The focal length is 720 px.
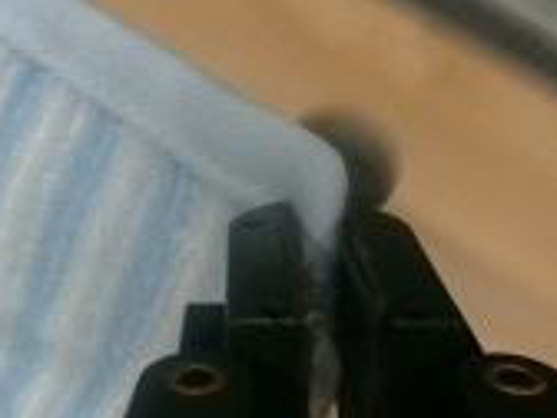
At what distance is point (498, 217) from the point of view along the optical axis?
0.31 meters

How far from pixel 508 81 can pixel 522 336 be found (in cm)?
11.6

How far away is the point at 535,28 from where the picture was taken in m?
1.14

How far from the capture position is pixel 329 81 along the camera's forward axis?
31.6cm

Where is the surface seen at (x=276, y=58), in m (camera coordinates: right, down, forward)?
(-0.001, -0.065, 0.315)

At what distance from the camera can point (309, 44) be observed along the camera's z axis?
0.32m

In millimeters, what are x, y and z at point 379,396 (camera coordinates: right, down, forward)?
(11, 20, 77)

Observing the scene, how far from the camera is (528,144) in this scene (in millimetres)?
321

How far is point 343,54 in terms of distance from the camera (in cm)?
32.2

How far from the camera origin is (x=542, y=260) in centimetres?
30.2

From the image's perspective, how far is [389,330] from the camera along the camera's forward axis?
76 mm

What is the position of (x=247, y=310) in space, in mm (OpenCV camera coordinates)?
(-4, 11, 79)

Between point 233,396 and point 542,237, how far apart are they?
26.3 centimetres

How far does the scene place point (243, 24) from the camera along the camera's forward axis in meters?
0.32

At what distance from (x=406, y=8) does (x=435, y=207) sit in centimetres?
9.7

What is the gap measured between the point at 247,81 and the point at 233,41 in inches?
0.79

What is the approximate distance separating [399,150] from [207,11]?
0.10 meters
